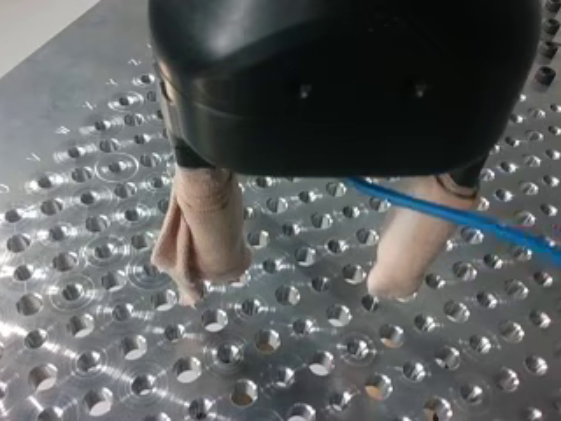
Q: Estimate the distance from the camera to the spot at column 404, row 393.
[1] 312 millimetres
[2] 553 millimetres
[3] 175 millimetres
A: 3
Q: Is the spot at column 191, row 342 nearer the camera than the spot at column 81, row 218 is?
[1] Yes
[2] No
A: 1
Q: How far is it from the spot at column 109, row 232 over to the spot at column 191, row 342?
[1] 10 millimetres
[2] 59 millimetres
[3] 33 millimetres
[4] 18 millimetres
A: 2
